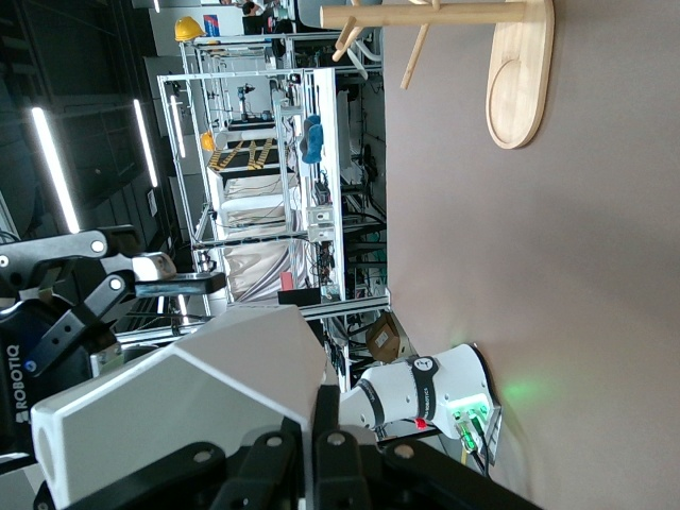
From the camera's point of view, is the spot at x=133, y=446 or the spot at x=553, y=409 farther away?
the spot at x=553, y=409
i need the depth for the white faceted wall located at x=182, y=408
7 in
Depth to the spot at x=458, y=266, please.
36 in
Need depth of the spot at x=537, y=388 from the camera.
27 in
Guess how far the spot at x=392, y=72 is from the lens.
47 in
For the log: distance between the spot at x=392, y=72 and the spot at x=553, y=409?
38 in
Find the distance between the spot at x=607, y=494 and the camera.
22 in
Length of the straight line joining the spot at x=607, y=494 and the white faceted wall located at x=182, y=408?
24 in
